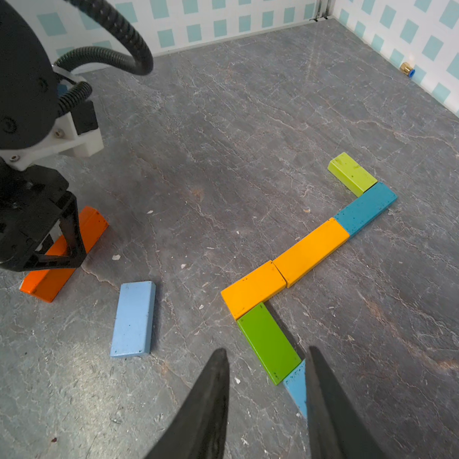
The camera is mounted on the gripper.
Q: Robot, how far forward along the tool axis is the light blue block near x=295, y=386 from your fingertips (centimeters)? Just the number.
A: 7.4
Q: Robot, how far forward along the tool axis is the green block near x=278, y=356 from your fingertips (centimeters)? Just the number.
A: 9.2
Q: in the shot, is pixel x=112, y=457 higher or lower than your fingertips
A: lower
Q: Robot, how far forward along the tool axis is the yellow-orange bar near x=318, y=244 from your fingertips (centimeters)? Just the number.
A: 18.2
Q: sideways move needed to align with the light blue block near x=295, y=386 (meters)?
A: 0.022 to the right
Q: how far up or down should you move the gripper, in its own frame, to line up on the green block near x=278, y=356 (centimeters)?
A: 11.2 down
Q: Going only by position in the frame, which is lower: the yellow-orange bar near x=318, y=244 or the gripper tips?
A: the gripper tips
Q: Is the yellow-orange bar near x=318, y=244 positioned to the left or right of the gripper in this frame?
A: right
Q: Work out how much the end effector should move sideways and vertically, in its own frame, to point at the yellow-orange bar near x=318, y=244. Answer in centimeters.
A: 5.4 to the right, then 5.9 down
